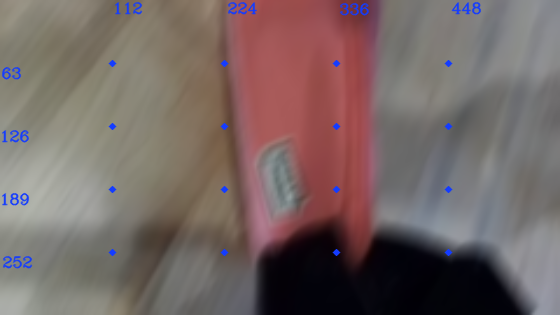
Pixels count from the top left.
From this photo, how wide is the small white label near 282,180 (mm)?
18 mm.
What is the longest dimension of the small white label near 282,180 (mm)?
36 mm.
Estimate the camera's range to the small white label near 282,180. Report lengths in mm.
215 mm.
